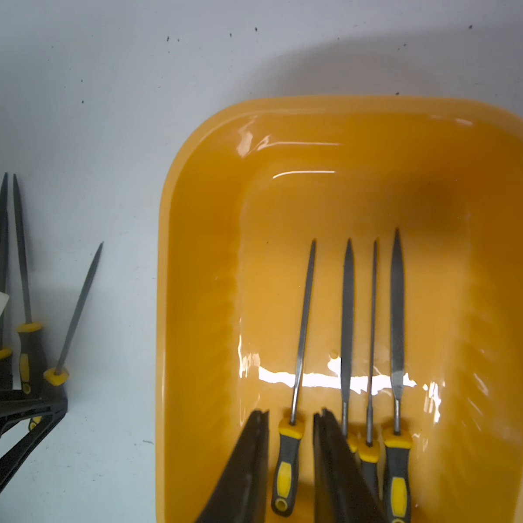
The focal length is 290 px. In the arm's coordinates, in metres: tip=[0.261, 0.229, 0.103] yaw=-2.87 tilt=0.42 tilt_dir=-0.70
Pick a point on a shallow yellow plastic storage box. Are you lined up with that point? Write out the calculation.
Shallow yellow plastic storage box: pixel (290, 171)
Where the gripper would land: (323, 325)
Error right in the image ~ -0.023 m
Error up in the image ~ 0.090 m
Image right, in the arm's axes = (cos(yaw), sin(yaw)) = (cos(-2.87), sin(-2.87)) = (-0.963, -0.268)
Image up, in the arm's axes = (-sin(yaw), cos(yaw)) = (0.268, -0.963)
Move = error right * image right + error up * image up = -0.023 * (-0.963, -0.268) + 0.090 * (0.268, -0.963) = (0.046, -0.081) m
New position = tip + move = (0.261, 0.229) + (0.046, -0.081) = (0.307, 0.148) m
Length of the move = sqrt(0.046**2 + (-0.081)**2) = 0.093 m
Lined up (within 0.02 m)? 0.093 >= 0.02, so no
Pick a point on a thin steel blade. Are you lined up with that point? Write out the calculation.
Thin steel blade: pixel (92, 269)
Where the gripper would land: (323, 325)
Error right in the image ~ -0.181 m
Error up in the image ~ 0.027 m
Image right, in the arm's axes = (cos(yaw), sin(yaw)) = (cos(-2.87), sin(-2.87)) = (-0.963, -0.268)
Image up, in the arm's axes = (-sin(yaw), cos(yaw)) = (0.268, -0.963)
Move = error right * image right + error up * image up = -0.181 * (-0.963, -0.268) + 0.027 * (0.268, -0.963) = (0.182, 0.023) m
New position = tip + move = (0.261, 0.229) + (0.182, 0.023) = (0.443, 0.252) m
Length of the move = sqrt(0.182**2 + 0.023**2) = 0.183 m
Lined up (within 0.02 m)? 0.183 >= 0.02, so no
